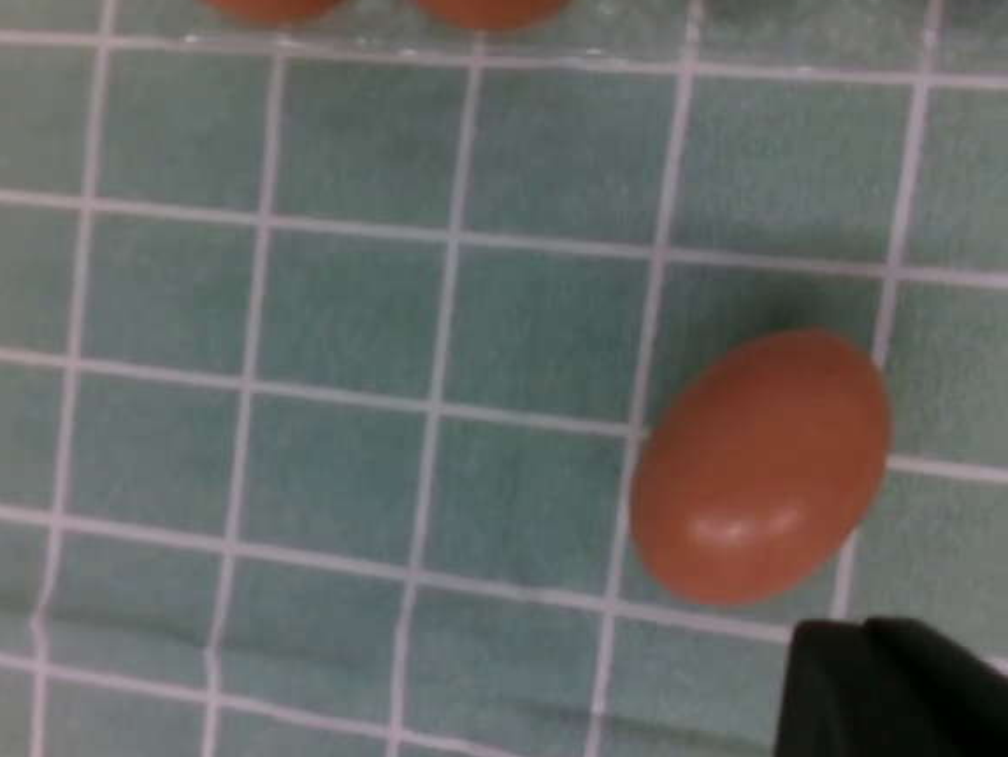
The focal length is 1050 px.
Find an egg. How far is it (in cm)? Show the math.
Position in the image: (761, 466)
Edge pixels: (653, 576), (869, 360)
Apparent size = √((869 - 653)² + (576 - 360)²) = 305 px
True size ≈ 6.5 cm
Distance = focal length · true size / apparent size = 1050 · 6.5 / 305 = 22.4 cm
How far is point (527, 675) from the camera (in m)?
0.274
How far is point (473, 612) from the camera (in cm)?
27.6
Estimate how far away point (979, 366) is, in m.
0.246
